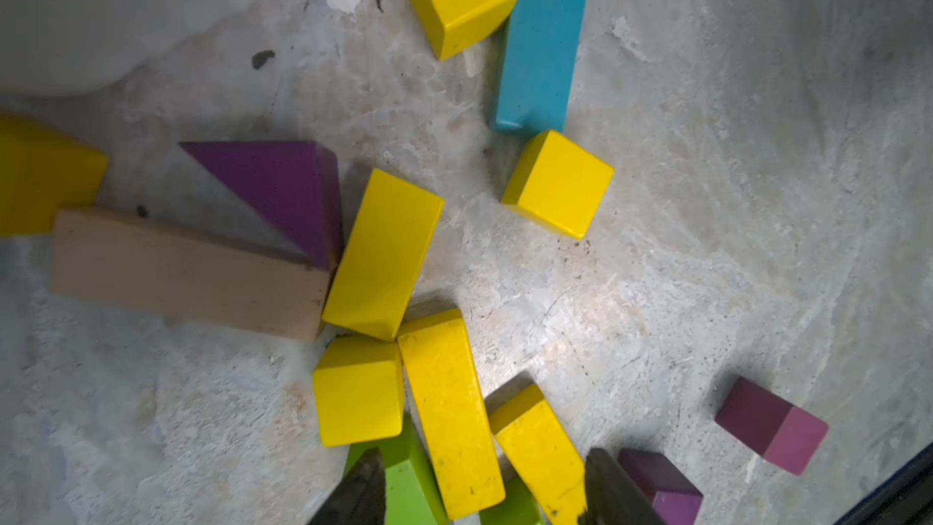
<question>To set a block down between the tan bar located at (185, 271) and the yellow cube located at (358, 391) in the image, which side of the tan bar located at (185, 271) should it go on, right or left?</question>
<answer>right</answer>
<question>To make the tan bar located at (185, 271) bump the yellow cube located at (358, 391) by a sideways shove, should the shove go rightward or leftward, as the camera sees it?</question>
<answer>rightward</answer>
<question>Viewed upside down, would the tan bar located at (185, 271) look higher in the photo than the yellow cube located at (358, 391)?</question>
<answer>no</answer>
